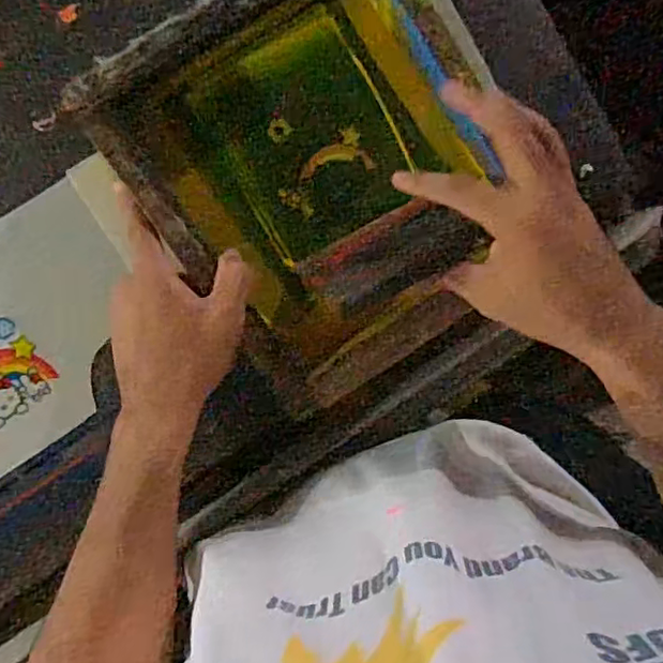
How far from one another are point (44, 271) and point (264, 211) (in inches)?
6.58

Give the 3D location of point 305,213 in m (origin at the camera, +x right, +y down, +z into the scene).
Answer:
(-0.020, -0.090, 0.482)

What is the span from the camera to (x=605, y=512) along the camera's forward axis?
1.618ft

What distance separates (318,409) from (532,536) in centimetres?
17.3

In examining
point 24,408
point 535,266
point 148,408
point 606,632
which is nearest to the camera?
point 606,632

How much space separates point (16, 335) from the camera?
18.22 inches

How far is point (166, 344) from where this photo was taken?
424mm

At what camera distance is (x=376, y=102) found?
1.568 feet

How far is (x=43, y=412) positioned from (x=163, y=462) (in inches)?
4.78

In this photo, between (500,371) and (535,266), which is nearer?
(535,266)

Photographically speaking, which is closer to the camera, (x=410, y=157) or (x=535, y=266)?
(x=535, y=266)

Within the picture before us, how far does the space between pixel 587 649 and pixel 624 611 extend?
0.041 m

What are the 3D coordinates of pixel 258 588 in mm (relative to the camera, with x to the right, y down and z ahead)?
(-40, 140, 358)

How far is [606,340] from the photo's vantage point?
0.365m

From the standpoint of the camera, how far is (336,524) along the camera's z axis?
399mm

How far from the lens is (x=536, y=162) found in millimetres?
375

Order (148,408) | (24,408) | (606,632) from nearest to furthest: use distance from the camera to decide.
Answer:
(606,632)
(148,408)
(24,408)

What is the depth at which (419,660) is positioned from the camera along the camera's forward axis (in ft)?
0.887

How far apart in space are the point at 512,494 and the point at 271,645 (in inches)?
7.37

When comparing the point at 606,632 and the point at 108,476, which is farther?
the point at 108,476

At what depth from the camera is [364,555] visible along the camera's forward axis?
1.168 feet

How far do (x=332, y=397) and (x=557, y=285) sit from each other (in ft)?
0.593

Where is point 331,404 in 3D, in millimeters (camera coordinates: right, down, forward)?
(0, 53, 476)
